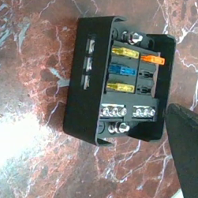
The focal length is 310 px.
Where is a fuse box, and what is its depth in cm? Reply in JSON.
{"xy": [121, 80], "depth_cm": 22.2}
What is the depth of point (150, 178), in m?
0.308
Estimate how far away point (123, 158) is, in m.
0.274
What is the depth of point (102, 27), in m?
0.205
